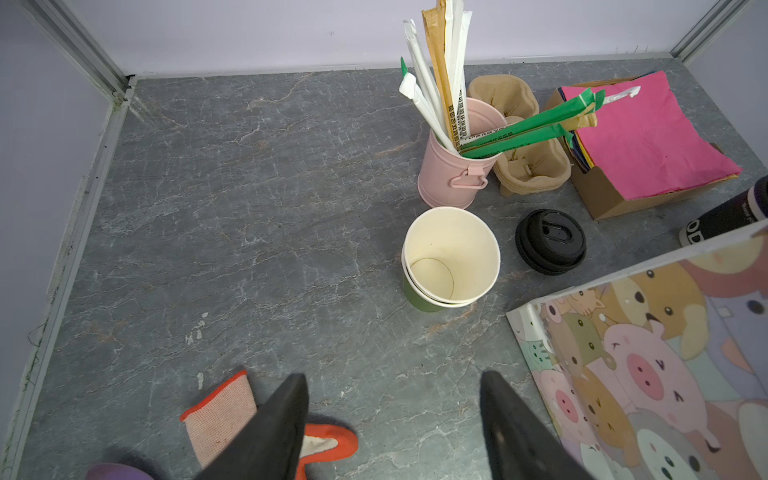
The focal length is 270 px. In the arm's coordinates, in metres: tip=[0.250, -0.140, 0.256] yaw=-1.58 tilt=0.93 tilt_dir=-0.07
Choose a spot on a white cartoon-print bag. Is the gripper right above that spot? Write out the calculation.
White cartoon-print bag: at (648, 361)
Spot straight below the gripper: (370, 382)
Gap right in the picture ≈ 0.191 m
Gap up in the picture ≈ 0.013 m
Picture right, in the arm's axes = (cos(yaw), sin(yaw)) = (cos(-1.58), sin(-1.58)) = (-0.009, -1.000)
Picture up, in the arm's axes = (-sin(yaw), cos(yaw)) = (1.000, -0.009)
Move = gap right * picture right + gap up * picture up = 0.191 * (-0.009, -1.000) + 0.013 * (1.000, -0.009) = (0.011, -0.191) m
New position = tip + move = (0.250, -0.140) + (0.011, -0.191) = (0.261, -0.331) m
Distance to move = sqrt(0.011^2 + (-0.191)^2) = 0.191 m
Lined up (within 0.02 m)? 0.191 >= 0.02, so no
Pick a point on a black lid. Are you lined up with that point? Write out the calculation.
Black lid: at (551, 241)
Spot straight below the gripper: (370, 382)
Gap right in the picture ≈ 0.236 m
Gap up in the picture ≈ 0.157 m
Picture right, in the arm's axes = (cos(yaw), sin(yaw)) = (cos(-1.58), sin(-1.58)) = (-0.009, -1.000)
Picture up, in the arm's axes = (-sin(yaw), cos(yaw)) = (1.000, -0.009)
Move = gap right * picture right + gap up * picture up = 0.236 * (-0.009, -1.000) + 0.157 * (1.000, -0.009) = (0.155, -0.237) m
New position = tip + move = (0.250, -0.140) + (0.155, -0.237) = (0.405, -0.377) m
Distance to move = sqrt(0.155^2 + (-0.237)^2) = 0.283 m
Lined up (within 0.02 m)? 0.283 >= 0.02, so no
